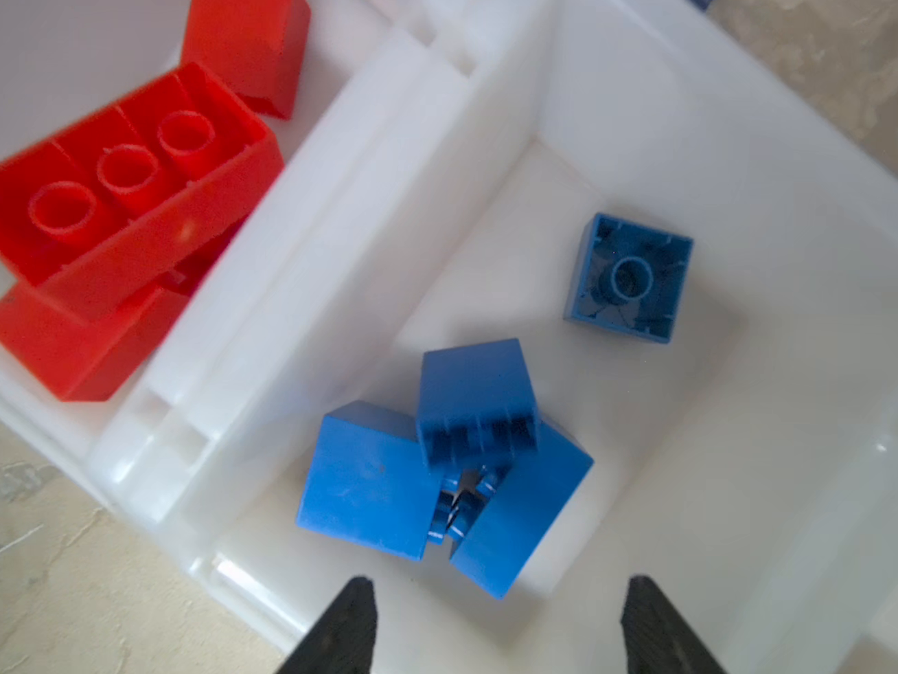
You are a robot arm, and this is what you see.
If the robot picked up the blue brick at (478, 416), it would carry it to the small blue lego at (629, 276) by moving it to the right in the frame.
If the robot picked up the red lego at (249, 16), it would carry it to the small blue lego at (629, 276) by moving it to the right in the frame.
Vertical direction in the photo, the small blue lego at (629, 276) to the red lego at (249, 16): up.
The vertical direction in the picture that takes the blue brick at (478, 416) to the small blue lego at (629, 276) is up.
